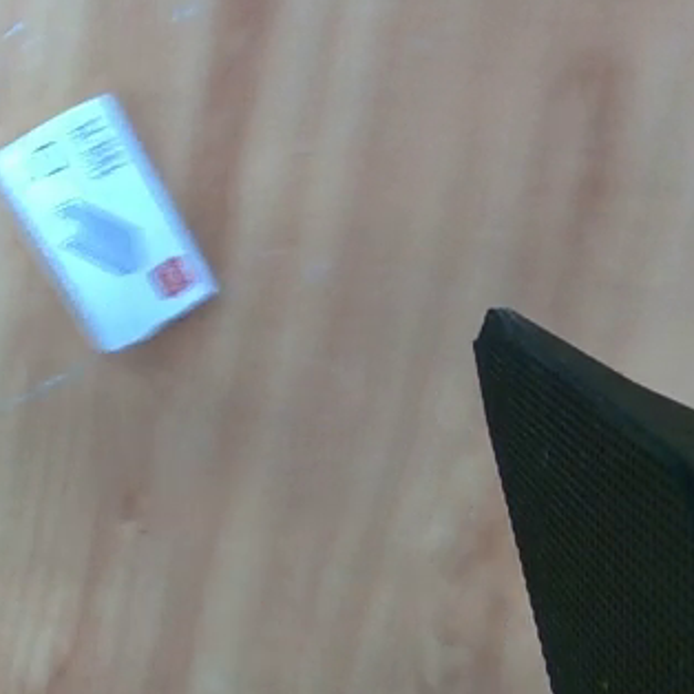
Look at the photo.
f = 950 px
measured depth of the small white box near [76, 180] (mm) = 217
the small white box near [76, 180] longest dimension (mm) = 54
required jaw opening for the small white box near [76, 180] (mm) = 31
